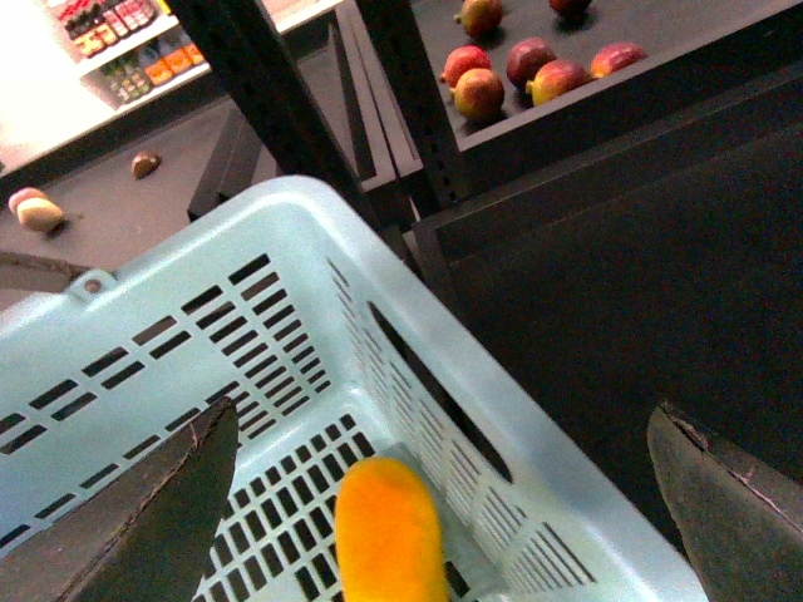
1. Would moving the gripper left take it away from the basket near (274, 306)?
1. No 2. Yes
1
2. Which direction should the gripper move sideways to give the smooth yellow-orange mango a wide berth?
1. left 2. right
2
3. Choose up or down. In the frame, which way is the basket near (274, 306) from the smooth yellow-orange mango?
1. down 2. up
2
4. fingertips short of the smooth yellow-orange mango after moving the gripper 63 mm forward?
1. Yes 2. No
1
